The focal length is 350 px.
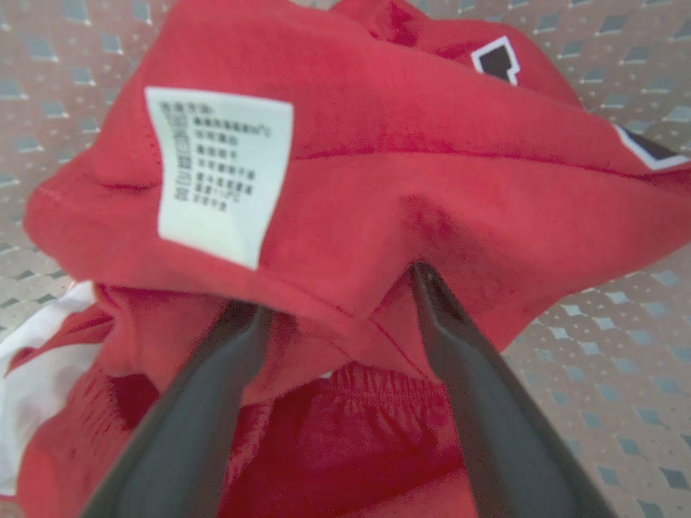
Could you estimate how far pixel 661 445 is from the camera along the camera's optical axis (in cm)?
10.8

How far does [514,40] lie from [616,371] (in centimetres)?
13.0

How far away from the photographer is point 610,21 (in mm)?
100

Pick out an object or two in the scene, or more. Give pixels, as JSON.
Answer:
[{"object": "red basketball clothing", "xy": [400, 180]}]

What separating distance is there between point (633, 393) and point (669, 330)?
0.026 meters

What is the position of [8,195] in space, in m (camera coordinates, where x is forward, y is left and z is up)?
(0.109, 0.105, 0.020)

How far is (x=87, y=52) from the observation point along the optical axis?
0.100 m

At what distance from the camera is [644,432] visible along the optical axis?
0.113m

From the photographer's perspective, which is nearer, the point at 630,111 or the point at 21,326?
the point at 630,111

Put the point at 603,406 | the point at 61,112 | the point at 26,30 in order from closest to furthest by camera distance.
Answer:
the point at 26,30, the point at 61,112, the point at 603,406

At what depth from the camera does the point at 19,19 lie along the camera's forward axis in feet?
0.261

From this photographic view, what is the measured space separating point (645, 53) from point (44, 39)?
0.565ft

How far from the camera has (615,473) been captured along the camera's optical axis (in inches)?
4.55

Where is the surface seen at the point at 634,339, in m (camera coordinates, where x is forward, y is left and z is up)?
(0.128, -0.110, -0.031)

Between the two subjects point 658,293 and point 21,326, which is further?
point 21,326

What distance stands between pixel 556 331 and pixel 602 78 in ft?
0.348

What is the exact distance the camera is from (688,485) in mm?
97

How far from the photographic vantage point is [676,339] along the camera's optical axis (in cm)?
11.6
